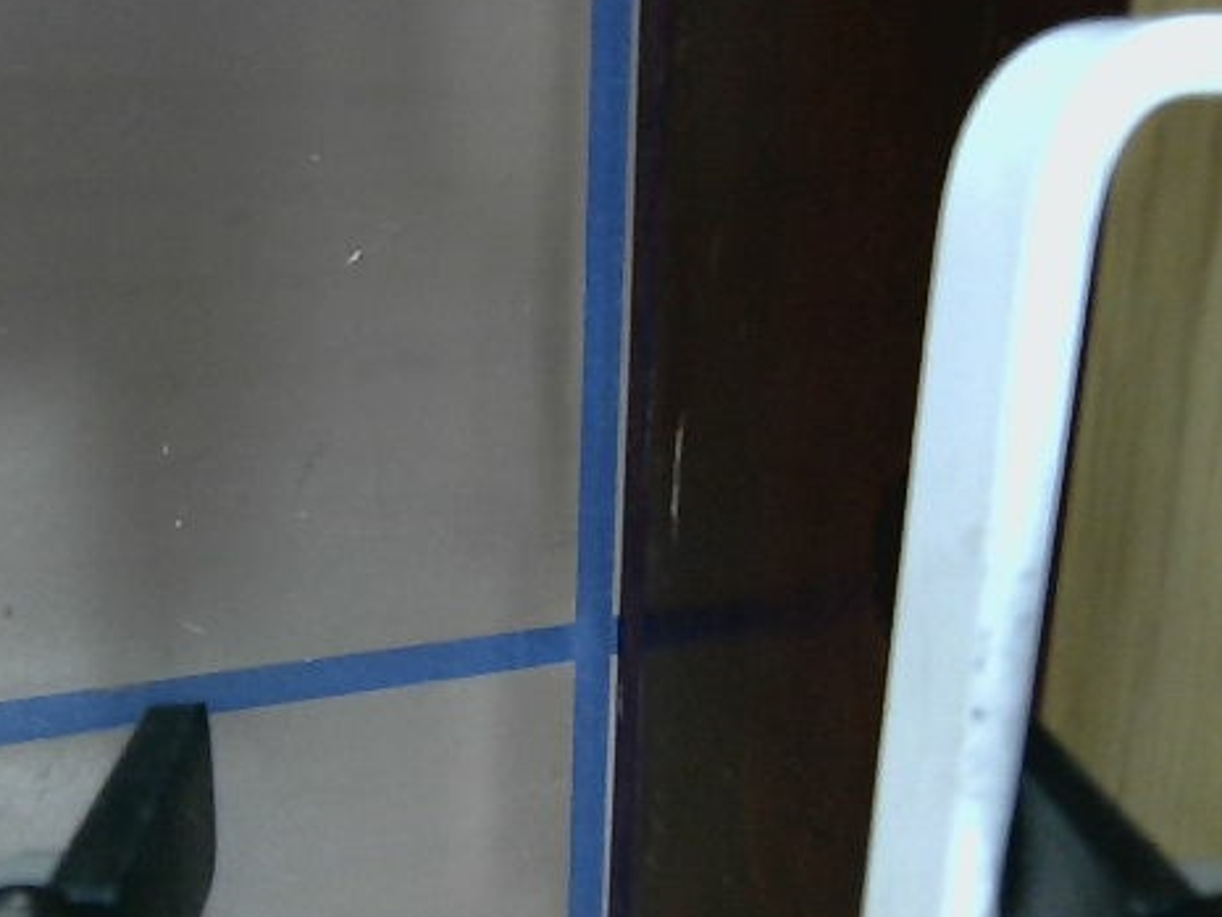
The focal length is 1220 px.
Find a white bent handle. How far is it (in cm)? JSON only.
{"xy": [1047, 130], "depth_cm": 12.4}
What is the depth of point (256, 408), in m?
0.26
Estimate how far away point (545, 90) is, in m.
0.27
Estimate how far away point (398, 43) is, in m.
0.26
